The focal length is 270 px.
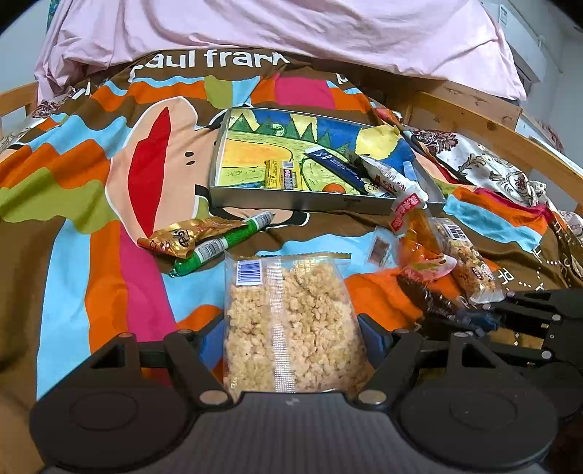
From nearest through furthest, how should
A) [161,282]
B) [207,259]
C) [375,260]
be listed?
[161,282] < [207,259] < [375,260]

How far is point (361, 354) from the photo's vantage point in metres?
0.119

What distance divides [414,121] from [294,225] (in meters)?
0.686

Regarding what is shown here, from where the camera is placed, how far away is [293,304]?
13.9 cm

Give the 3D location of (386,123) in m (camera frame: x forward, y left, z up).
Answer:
(0.564, -0.222, 0.309)

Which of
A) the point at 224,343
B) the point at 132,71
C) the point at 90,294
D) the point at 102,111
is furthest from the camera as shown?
the point at 132,71

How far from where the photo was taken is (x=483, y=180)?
1.424 feet

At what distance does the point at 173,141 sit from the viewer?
0.367 meters

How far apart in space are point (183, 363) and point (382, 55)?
0.816 metres

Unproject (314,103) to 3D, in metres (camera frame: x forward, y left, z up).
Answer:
(0.523, -0.045, 0.326)

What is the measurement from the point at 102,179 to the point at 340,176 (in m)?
0.347

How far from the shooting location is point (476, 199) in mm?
376

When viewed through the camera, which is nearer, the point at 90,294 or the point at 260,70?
the point at 90,294

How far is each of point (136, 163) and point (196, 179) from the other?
10.1cm

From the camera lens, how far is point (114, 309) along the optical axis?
16.3 cm

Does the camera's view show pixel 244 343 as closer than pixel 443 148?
Yes

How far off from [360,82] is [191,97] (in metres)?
0.696

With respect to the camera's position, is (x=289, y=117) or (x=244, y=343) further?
(x=289, y=117)

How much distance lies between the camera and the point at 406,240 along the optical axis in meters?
0.295

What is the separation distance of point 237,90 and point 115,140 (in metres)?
0.280

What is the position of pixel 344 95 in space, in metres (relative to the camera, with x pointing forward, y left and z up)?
(0.556, -0.121, 0.376)

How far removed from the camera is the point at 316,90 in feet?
1.746

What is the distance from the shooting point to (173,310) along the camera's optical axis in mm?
193
